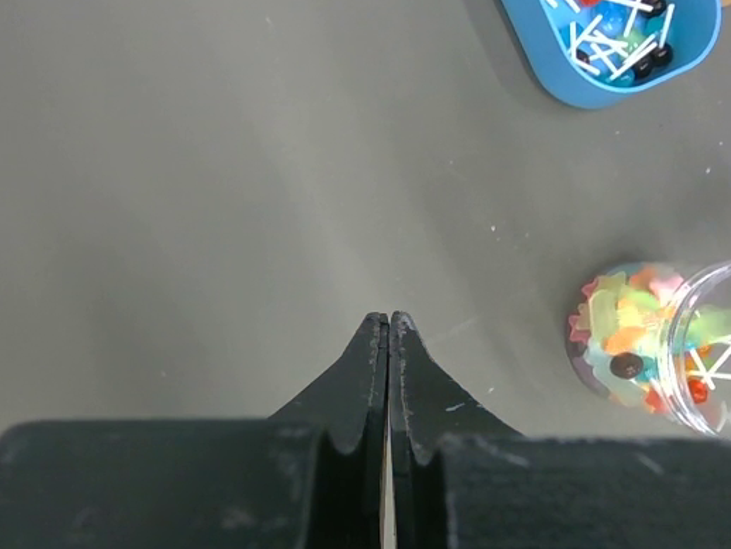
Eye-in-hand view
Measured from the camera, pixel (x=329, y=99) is 12.0 inches away.
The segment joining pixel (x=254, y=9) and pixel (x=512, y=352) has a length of 9.5 inches.
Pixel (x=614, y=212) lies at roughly 12.9 inches from the camera.
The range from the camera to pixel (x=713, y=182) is 13.3 inches.
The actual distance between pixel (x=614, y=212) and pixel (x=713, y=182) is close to 2.8 inches.
